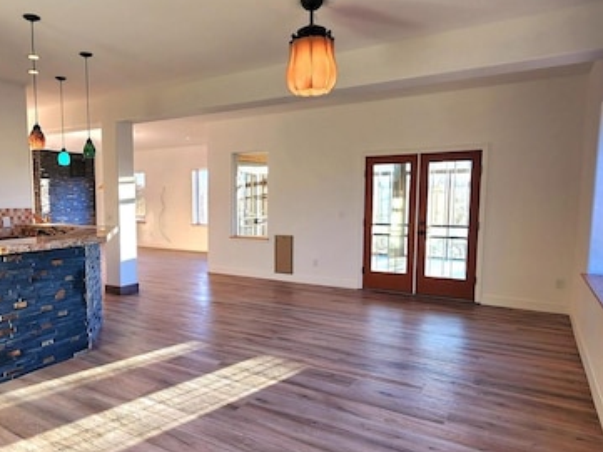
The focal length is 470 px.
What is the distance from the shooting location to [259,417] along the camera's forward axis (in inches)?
116

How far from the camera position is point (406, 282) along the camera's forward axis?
272 inches

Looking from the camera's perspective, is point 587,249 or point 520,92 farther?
point 520,92

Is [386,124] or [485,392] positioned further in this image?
[386,124]

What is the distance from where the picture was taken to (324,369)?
3853 mm

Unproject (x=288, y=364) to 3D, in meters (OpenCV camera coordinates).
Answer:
(-0.14, 1.18, 3.92)

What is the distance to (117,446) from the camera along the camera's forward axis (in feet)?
8.10

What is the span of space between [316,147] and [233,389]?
4779mm

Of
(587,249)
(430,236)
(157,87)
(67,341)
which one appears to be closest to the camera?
(67,341)

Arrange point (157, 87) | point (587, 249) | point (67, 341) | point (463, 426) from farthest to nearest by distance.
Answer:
point (157, 87)
point (587, 249)
point (67, 341)
point (463, 426)

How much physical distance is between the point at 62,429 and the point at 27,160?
3855 millimetres

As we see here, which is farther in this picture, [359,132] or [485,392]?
[359,132]

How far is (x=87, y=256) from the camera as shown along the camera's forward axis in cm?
404

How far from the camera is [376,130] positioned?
22.9ft

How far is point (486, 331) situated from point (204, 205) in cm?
769

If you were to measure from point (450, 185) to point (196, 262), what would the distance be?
518 cm

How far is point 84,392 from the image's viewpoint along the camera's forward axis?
3125mm

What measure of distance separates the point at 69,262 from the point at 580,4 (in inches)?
172

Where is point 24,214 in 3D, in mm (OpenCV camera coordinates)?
(-3431, -148, 5290)

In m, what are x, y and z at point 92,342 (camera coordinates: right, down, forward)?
(-1.96, 1.09, 4.05)

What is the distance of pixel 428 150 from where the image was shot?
6712 mm

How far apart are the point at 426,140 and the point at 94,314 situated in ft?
15.8

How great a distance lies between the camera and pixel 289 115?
7525 millimetres
